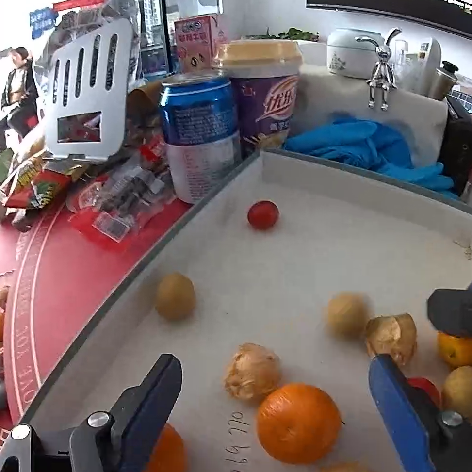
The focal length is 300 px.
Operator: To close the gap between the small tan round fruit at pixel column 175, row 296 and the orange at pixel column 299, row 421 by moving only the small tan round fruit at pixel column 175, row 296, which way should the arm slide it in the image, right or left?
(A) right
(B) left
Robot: A
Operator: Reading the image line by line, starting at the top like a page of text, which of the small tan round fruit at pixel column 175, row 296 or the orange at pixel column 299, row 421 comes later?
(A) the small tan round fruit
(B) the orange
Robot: B
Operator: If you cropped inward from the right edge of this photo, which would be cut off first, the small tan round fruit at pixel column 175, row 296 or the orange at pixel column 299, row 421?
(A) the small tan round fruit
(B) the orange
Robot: B
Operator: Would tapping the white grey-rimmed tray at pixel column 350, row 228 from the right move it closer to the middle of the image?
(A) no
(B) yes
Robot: B
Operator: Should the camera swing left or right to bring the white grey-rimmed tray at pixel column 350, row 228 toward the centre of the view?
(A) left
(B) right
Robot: B
